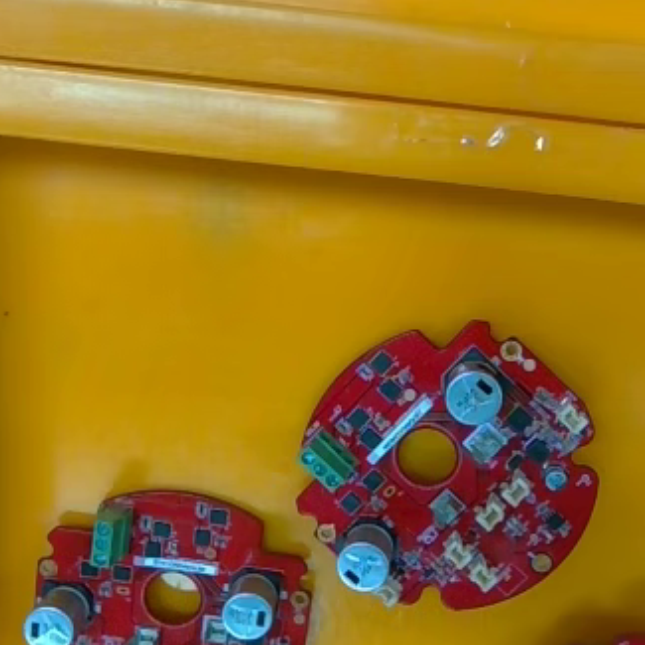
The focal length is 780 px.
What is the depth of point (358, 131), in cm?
16.1
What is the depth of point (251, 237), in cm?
23.2
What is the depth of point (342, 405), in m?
0.244
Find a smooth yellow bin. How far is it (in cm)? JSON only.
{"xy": [175, 217], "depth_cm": 23.0}
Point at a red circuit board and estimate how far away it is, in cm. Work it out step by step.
Location: (536, 425)
Edges: (348, 367), (550, 569)
Size in pixels = √((550 − 348)² + (569 − 367)²) = 286 px
True size ≈ 9.1 cm
Distance = focal length × true size / size in pixels = 780 × 9.1 / 286 = 24.8 cm
